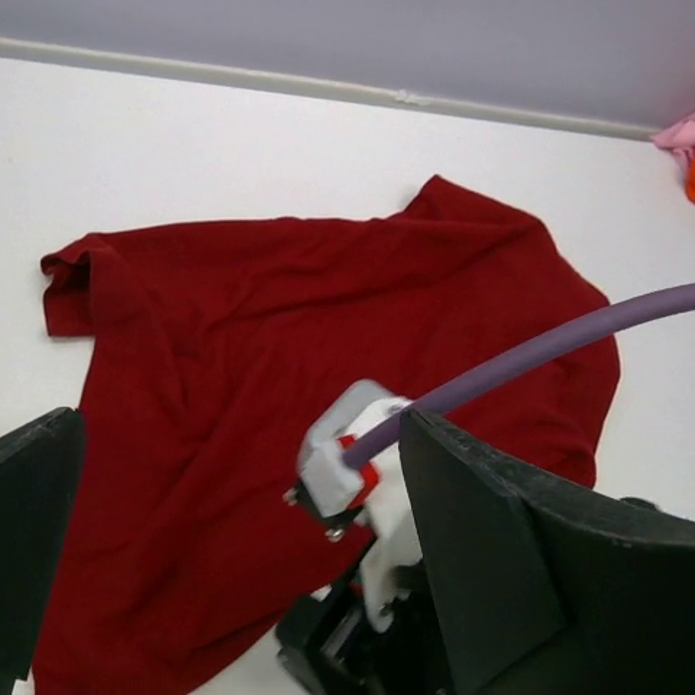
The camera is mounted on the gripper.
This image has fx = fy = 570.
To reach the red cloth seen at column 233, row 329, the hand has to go left.
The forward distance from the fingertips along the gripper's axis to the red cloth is 21.5 centimetres.
